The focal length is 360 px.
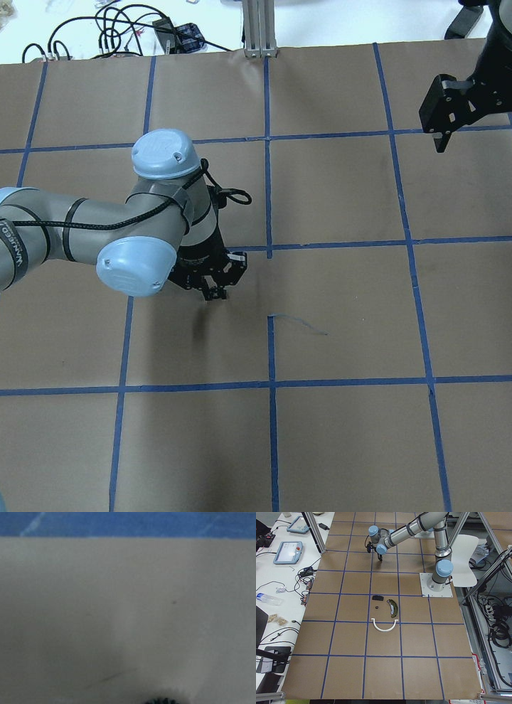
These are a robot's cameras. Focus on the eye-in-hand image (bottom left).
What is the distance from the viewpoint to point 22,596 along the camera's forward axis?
13.4 centimetres

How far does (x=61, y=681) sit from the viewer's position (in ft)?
0.49

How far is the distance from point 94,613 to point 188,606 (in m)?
0.04

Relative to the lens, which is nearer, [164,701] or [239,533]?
[239,533]

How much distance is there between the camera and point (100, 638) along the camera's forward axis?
0.14 m

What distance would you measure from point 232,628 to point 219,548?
33mm

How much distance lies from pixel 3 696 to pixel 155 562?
83mm

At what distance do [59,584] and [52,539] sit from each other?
0.02m

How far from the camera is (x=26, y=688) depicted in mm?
148

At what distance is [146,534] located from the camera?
12.9 centimetres

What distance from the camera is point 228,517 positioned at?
12.9cm

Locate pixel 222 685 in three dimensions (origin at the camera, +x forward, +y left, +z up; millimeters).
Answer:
(154, -40, -33)

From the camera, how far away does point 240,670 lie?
0.15m

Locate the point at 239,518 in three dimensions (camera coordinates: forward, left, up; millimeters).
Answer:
(130, -40, 32)

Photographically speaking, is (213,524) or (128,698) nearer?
(213,524)

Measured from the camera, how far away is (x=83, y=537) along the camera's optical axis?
128 millimetres

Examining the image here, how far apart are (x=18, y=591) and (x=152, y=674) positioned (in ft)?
0.21

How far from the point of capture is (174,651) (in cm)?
14.7

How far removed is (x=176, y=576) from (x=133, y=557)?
0.02 meters

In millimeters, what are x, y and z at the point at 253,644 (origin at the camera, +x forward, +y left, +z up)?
(148, -51, -15)
